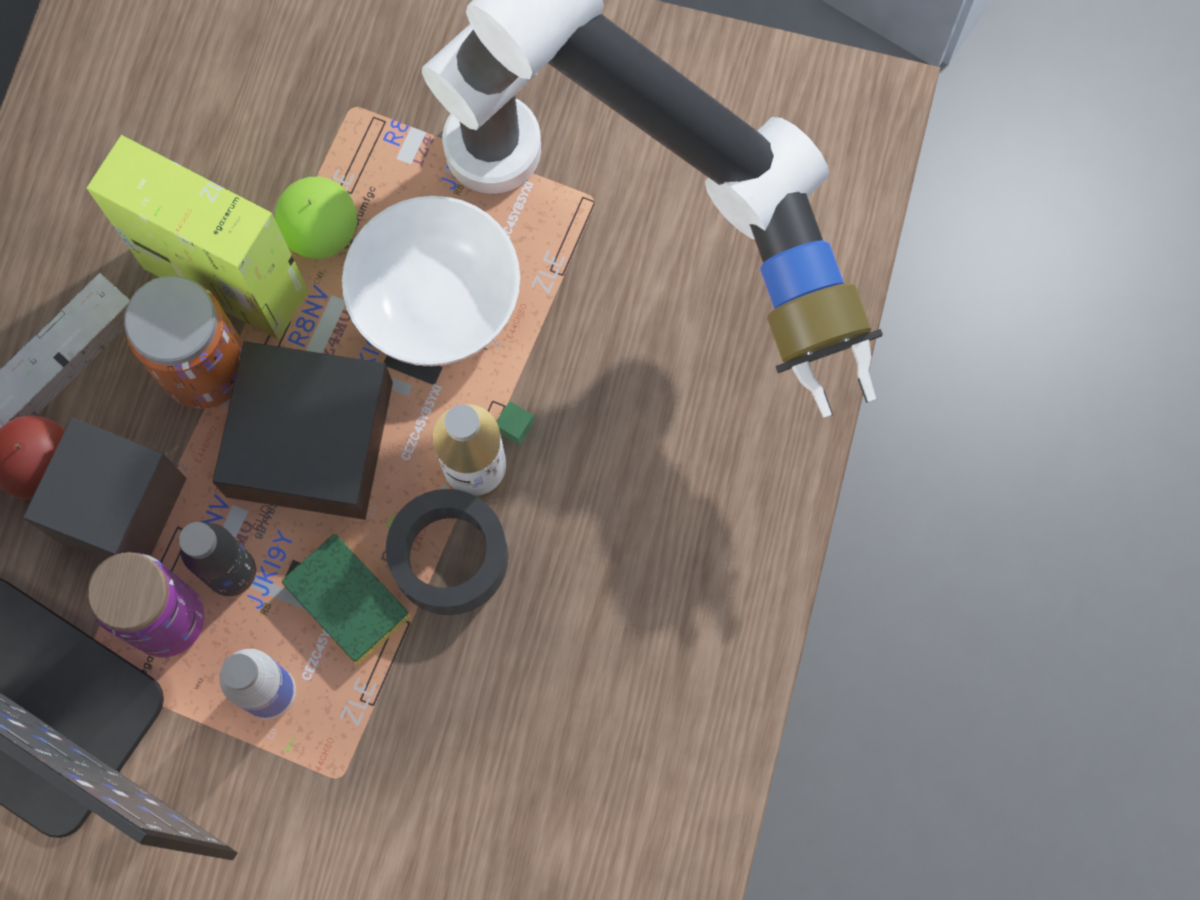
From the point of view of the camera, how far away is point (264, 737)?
67.47 inches

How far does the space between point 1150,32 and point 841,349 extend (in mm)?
1245

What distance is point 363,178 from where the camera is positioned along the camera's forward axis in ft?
6.08

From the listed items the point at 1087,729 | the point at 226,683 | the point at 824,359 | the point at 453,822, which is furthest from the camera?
the point at 1087,729

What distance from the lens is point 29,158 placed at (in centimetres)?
186.0

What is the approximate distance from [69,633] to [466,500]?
39.3cm

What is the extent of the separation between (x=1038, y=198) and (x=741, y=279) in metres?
0.86

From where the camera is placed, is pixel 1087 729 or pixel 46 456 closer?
pixel 46 456

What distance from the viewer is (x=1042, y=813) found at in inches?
91.37

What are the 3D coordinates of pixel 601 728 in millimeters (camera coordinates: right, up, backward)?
(1, -259, -1715)

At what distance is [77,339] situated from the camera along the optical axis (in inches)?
69.79

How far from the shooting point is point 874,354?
247.3 cm

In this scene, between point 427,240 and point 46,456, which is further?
point 427,240

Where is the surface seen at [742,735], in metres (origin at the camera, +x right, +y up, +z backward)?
(0.132, -0.265, -1.713)

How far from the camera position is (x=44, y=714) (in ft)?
5.61

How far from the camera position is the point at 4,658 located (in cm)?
172.3

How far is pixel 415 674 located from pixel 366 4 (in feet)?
2.28
